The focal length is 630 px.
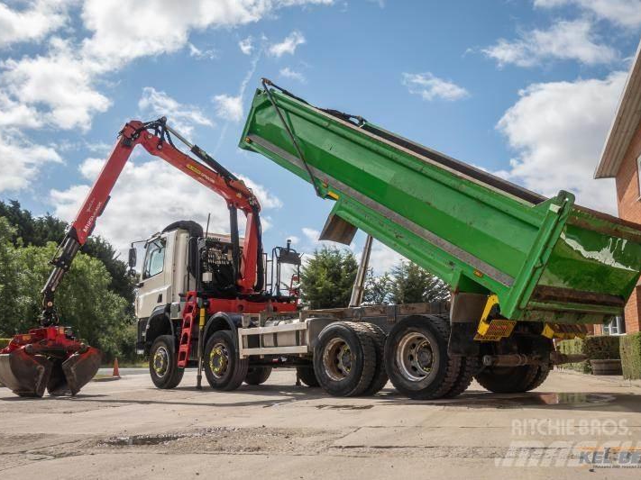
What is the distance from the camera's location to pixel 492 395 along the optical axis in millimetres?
9534

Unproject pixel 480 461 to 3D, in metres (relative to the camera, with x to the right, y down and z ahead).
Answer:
(1.09, 1.50, 4.29)

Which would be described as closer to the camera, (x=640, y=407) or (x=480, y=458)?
(x=480, y=458)

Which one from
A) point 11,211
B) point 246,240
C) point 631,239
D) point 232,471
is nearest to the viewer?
point 232,471

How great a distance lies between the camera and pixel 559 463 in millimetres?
4200

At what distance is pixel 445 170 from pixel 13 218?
49990 mm

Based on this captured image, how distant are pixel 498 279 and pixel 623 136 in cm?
1055

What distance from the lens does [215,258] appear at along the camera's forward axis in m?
13.6

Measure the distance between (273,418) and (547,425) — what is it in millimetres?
3010

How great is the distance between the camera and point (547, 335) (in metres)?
8.69

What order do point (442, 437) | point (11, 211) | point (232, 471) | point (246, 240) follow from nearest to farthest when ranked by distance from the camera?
point (232, 471) → point (442, 437) → point (246, 240) → point (11, 211)

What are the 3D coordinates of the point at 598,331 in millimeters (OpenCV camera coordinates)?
(8287, 2743, 18920)

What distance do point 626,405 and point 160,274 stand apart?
388 inches

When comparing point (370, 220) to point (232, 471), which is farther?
point (370, 220)

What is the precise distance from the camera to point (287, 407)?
8.63 metres

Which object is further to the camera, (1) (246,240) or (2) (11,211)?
(2) (11,211)

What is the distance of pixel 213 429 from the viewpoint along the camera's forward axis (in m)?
6.47

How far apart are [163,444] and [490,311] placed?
13.8ft

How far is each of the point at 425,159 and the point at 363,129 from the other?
6.20 feet

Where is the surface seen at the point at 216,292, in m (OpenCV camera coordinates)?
(-2.18, 1.10, 13.33)

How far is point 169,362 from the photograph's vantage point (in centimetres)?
1334

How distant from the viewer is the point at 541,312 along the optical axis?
25.1 ft

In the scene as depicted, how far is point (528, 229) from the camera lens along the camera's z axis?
7.09 metres
